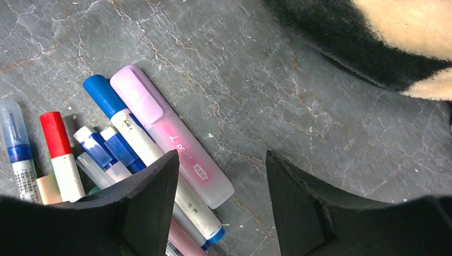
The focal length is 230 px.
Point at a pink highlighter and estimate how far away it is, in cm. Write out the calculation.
Location: (176, 144)
Endpoints: (119, 70), (225, 201)
Span in the image = sqrt((225 - 119)^2 + (201 - 70)^2) = 169 px
Physical span: about 11.7 cm
Distance from the camera = focal length * physical span / span in the image = 230 * 11.7 / 169 = 15.9 cm
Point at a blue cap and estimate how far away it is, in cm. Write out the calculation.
Location: (102, 93)
Endpoints: (89, 76), (118, 112)
Span in the image = sqrt((118 - 89)^2 + (112 - 76)^2) = 46 px
Physical span: about 3.1 cm
Distance from the camera = focal length * physical span / span in the image = 230 * 3.1 / 46 = 15.5 cm
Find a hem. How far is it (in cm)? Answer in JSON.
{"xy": [373, 37], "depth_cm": 11.2}
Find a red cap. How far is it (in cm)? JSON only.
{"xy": [54, 133], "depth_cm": 15.1}
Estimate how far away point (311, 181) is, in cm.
9.3
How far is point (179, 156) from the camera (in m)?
0.159
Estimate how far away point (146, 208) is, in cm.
8.6
